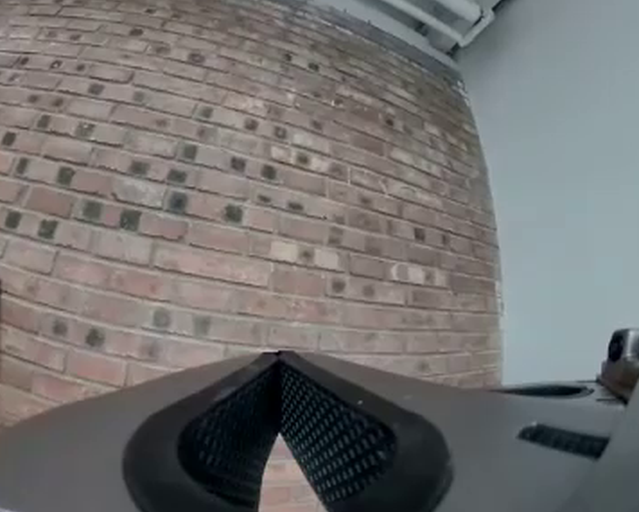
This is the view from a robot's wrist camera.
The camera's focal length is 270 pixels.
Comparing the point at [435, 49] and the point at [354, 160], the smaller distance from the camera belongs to the point at [354, 160].
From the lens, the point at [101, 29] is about 0.444 meters away.
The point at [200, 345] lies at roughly 0.469 meters from the camera.
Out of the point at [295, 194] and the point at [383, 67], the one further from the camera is the point at [383, 67].
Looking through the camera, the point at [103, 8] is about 0.448 meters away.
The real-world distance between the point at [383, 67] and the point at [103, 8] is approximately 0.983 meters.
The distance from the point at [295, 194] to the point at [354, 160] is 0.215 meters.
